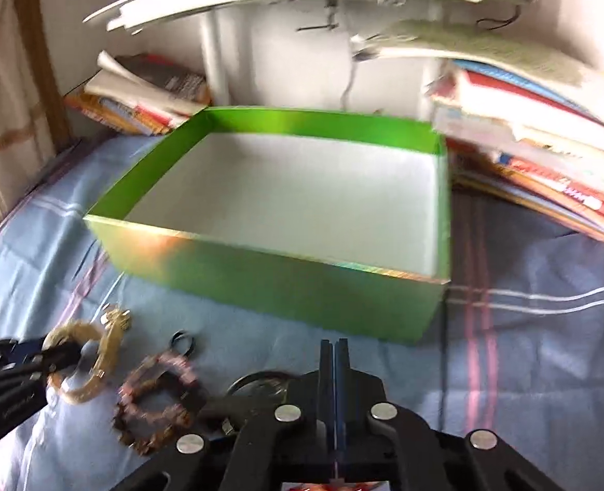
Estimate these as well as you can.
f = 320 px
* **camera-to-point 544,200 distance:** 27 cm
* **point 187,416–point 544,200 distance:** 39 cm
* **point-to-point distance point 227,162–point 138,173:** 13 cm
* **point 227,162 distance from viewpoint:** 39 cm
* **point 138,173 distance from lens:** 28 cm
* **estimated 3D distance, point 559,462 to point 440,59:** 46 cm
